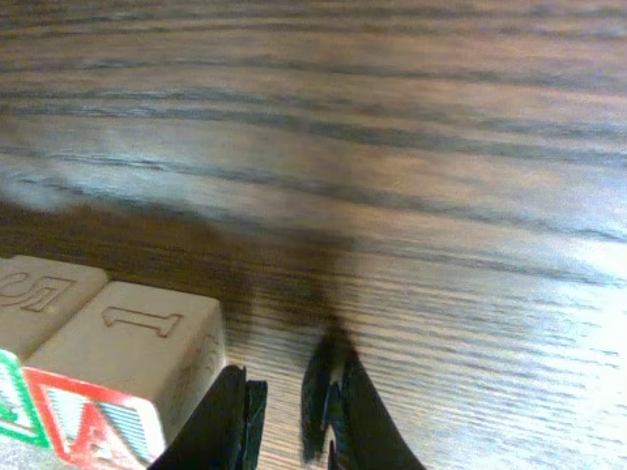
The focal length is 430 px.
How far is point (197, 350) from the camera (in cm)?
9.1
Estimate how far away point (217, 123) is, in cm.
8.0
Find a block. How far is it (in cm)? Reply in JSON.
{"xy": [120, 374], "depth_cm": 7.9}
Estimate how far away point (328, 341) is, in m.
0.10
